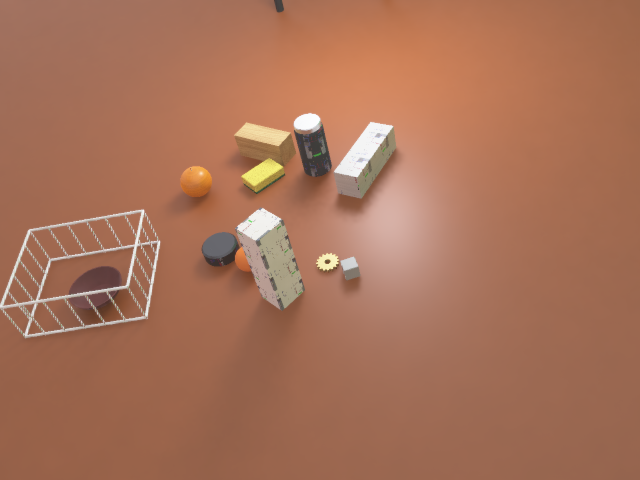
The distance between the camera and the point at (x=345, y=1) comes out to 7.7 feet.
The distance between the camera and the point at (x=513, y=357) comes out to 4.0 feet.
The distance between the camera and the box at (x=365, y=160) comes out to 5.2 feet.
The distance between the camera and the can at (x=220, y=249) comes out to 5.0 feet.
